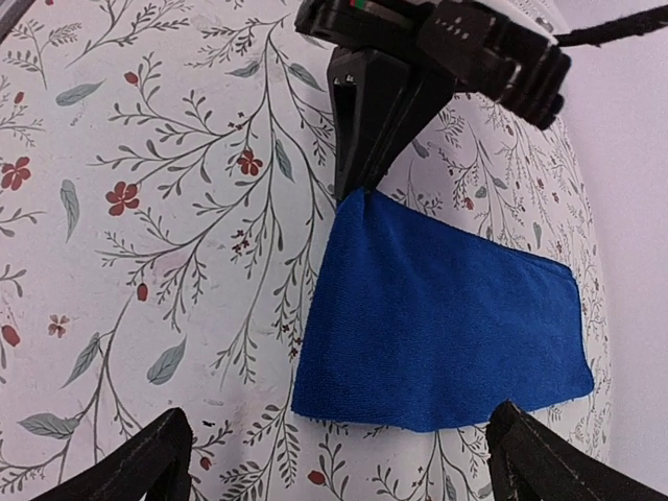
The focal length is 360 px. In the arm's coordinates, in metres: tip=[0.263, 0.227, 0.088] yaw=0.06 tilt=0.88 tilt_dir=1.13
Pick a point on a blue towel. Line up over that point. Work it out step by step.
Blue towel: at (439, 324)
Going straight down, the gripper lands at: (256, 400)
Error right in the image ≈ 0.121 m
Error up in the image ≈ 0.040 m
Image right, in the arm's axes = (cos(yaw), sin(yaw)) = (cos(0.06), sin(0.06)) = (0.998, 0.060)
Image up, in the arm's axes = (-sin(yaw), cos(yaw)) = (-0.060, 0.998)
Move = error right × image right + error up × image up = 0.121 × (0.998, 0.060) + 0.040 × (-0.060, 0.998) = (0.118, 0.047) m
New position = tip + move = (0.263, 0.227) + (0.118, 0.047) = (0.381, 0.274) m
Distance to move = √(0.118² + 0.047²) = 0.127 m
Lined up already (within 0.02 m)? 0.127 ≥ 0.02, so no
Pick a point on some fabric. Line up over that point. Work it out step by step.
Fabric: at (110, 287)
Going straight down, the gripper lands at: (256, 400)
Error right in the image ≈ -0.073 m
Error up in the image ≈ 0.049 m
Image right, in the arm's axes = (cos(yaw), sin(yaw)) = (cos(0.06), sin(0.06)) = (0.998, 0.060)
Image up, in the arm's axes = (-sin(yaw), cos(yaw)) = (-0.060, 0.998)
Move = error right × image right + error up × image up = -0.073 × (0.998, 0.060) + 0.049 × (-0.060, 0.998) = (-0.076, 0.045) m
New position = tip + move = (0.263, 0.227) + (-0.076, 0.045) = (0.187, 0.272) m
Distance to move = √((-0.076)² + 0.045²) = 0.088 m
Lined up already (within 0.02 m)? 0.088 ≥ 0.02, so no
